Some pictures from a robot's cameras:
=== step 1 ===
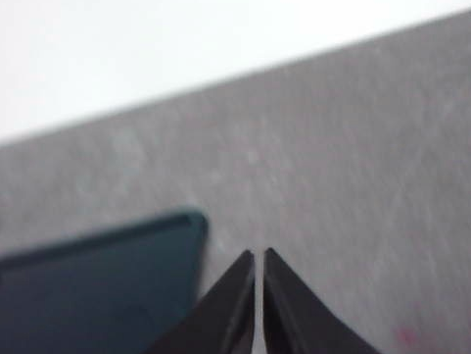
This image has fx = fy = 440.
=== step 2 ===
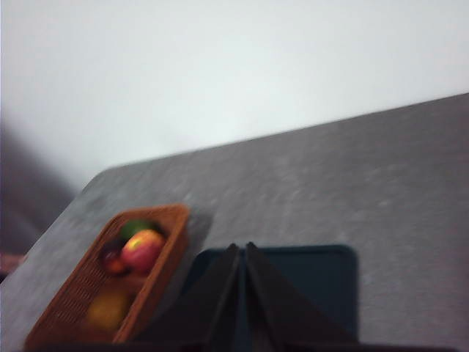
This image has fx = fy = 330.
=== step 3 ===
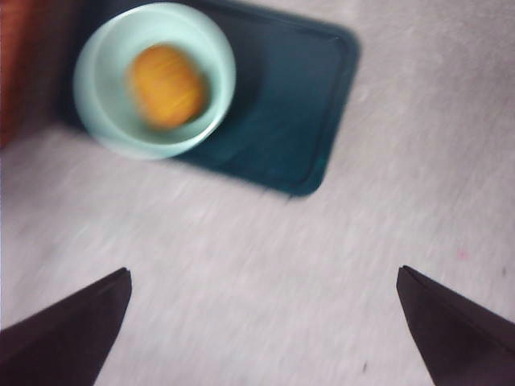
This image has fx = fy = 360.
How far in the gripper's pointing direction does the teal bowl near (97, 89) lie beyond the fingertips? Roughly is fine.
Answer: 0.21 metres
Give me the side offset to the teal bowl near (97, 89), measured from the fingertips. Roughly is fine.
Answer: left by 0.14 metres
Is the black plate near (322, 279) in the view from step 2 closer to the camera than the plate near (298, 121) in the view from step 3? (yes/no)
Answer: no
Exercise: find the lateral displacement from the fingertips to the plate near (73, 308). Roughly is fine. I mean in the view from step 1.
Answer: left by 0.14 metres
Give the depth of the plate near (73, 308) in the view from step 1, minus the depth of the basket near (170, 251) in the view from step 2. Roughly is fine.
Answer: -0.19 metres
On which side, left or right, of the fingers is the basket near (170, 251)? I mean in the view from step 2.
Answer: left
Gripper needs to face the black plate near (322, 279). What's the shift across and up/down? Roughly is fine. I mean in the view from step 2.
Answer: right by 0.11 metres; down by 0.22 metres
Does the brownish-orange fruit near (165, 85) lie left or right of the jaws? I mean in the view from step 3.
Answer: left
